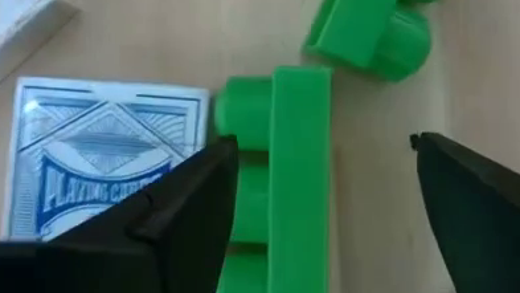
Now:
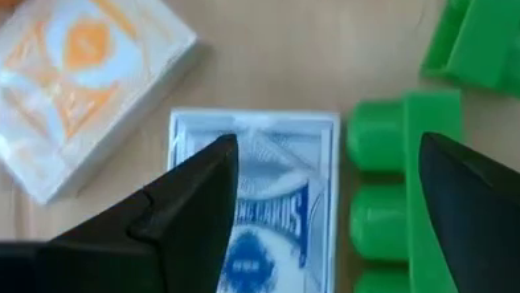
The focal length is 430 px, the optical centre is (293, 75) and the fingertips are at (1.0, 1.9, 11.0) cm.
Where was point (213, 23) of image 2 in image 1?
out of view
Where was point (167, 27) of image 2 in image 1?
out of view
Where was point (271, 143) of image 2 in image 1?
[131, 118]
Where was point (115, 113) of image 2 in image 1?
out of view
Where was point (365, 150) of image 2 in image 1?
[231, 128]
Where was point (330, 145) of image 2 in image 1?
[196, 122]
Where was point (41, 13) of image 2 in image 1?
out of view
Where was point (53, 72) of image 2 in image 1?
out of view
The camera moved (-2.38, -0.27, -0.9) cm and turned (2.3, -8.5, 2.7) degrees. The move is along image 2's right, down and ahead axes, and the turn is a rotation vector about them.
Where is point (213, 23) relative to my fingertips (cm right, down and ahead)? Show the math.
Same point in image 1: out of view, so can't triangulate
Depth: about 18.4 cm
Right of the camera = (x - centre x) * depth / focal length = (213 - 293) * 18.4 / 430 = -3.4 cm
Down from the camera = (y - centre y) * depth / focal length = (23 - 75) * 18.4 / 430 = -2.2 cm
Offset = (right, down, depth) - fingertips = (-3.4, -2.2, 18.4) - (1.0, 1.9, 11.0) = (-4.4, -4.1, 7.4) cm
If I closed now, would that point be between the fingertips? no
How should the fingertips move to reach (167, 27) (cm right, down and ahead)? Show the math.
Same point in image 1: out of view, so can't triangulate
Depth: about 16.7 cm
Right of the camera = (x - centre x) * depth / focal length = (167 - 293) * 16.7 / 430 = -4.9 cm
Down from the camera = (y - centre y) * depth / focal length = (27 - 75) * 16.7 / 430 = -1.9 cm
Offset = (right, down, depth) - fingertips = (-4.9, -1.9, 16.7) - (1.0, 1.9, 11.0) = (-5.9, -3.8, 5.7) cm
If I closed now, would that point be between the fingertips? no
